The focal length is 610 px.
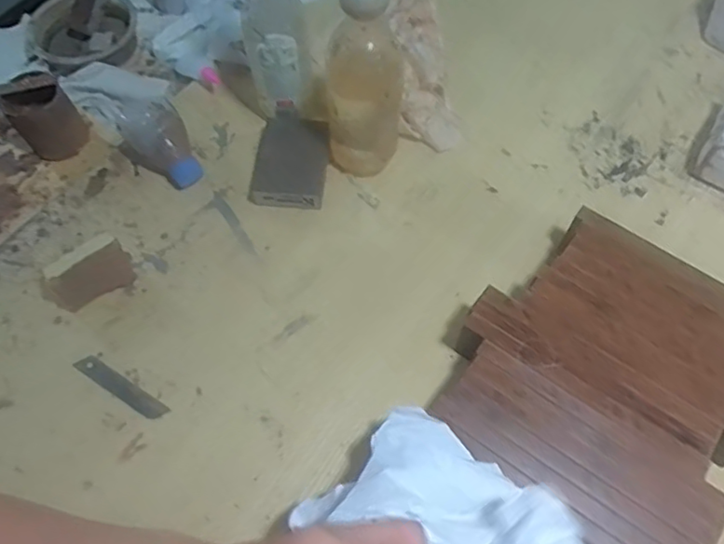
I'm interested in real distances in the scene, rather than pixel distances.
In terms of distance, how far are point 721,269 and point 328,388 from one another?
0.406m

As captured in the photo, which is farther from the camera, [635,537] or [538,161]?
[538,161]

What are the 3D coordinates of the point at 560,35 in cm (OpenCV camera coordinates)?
(24.7, -29.4, 76.7)

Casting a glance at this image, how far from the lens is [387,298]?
59.6 centimetres

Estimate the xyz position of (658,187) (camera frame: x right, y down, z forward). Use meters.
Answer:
(0.319, -0.091, 0.657)

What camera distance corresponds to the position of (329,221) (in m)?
0.642

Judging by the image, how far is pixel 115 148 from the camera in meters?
0.679

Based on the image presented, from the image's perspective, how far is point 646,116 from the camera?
0.702 m

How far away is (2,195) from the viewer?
67.9cm

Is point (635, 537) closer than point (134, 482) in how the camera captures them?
Yes

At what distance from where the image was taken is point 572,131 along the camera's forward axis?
0.690m

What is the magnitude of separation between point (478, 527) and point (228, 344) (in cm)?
28.5

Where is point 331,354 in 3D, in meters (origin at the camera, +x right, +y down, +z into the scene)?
(-0.029, 0.077, 0.571)

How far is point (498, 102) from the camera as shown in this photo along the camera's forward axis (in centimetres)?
70.9

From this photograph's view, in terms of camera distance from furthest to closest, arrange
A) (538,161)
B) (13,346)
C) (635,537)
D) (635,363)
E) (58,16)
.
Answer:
1. (58,16)
2. (538,161)
3. (13,346)
4. (635,363)
5. (635,537)

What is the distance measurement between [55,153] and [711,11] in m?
0.788

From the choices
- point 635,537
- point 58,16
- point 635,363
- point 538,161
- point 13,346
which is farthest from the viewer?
point 58,16

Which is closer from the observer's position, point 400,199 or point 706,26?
point 400,199

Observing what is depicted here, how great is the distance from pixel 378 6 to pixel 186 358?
0.352 meters

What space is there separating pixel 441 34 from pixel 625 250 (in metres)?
0.355

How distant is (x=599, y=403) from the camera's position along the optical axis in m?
0.482

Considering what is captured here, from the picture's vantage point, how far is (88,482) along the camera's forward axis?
51.8 centimetres

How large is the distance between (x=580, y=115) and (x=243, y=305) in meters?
0.437
